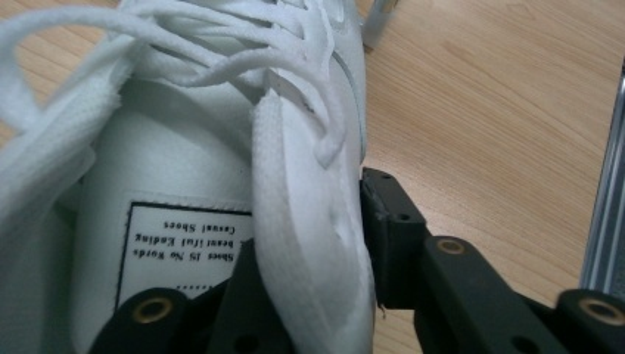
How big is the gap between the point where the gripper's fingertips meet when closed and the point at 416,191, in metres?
0.075

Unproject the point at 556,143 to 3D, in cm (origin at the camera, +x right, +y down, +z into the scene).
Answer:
(14.8, -2.0, 19.3)

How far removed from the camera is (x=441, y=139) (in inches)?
7.14

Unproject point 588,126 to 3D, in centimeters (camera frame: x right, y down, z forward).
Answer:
(17.5, -3.2, 20.0)

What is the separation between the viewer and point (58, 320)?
0.256 feet

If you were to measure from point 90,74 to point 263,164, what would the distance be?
50 millimetres

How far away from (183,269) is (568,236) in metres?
0.201

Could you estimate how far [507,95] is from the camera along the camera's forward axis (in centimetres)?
19.7

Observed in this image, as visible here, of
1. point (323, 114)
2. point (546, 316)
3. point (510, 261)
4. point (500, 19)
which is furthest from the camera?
point (500, 19)

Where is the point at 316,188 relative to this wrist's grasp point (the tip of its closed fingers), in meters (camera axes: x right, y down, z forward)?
(-0.008, -0.004, -0.044)

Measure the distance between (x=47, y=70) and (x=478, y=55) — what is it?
0.240 m

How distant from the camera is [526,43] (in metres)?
0.210

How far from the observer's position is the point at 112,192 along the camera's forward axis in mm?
84

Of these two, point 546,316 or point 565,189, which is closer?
point 546,316

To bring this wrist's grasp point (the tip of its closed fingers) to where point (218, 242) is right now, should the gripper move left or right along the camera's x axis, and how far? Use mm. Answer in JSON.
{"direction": "left", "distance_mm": 34}

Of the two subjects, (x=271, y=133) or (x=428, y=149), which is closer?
(x=271, y=133)

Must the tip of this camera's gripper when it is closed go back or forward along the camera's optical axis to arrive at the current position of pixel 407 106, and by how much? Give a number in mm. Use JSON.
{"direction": "forward", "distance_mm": 71}

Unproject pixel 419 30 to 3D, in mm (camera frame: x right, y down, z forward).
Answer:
(67, -91, 199)

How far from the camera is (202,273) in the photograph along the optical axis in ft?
0.273

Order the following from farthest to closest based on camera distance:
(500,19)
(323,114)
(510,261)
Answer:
(500,19) > (510,261) > (323,114)

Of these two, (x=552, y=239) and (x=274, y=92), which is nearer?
(x=274, y=92)

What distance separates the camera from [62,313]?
0.261 feet

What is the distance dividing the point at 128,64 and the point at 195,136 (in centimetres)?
2.4

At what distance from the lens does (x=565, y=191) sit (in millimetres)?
186

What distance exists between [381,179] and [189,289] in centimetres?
6.1

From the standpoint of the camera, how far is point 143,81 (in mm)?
87

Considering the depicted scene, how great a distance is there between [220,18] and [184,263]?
2.72 inches
